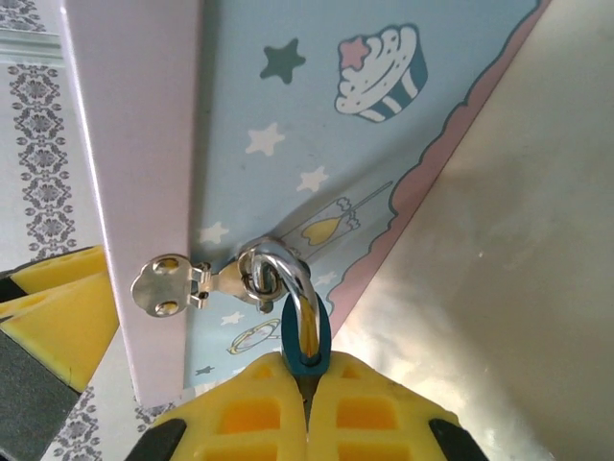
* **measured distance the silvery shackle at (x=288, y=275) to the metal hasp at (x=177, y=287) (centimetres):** 2.5
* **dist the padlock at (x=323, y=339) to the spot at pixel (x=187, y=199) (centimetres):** 4.3
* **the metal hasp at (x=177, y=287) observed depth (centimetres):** 8.3
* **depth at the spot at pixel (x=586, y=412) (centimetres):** 6.7
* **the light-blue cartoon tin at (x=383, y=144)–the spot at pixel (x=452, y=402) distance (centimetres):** 6.9
